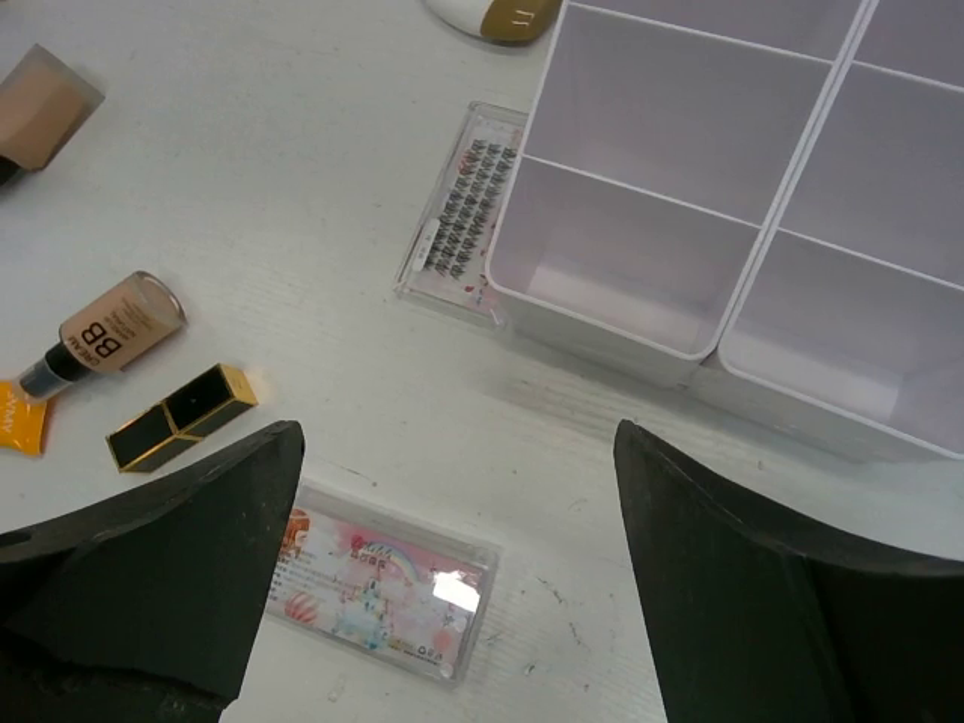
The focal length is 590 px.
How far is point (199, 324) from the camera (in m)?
0.341
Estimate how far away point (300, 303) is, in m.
0.333
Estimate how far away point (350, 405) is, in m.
0.315
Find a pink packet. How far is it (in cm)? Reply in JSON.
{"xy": [384, 580], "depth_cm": 29.3}
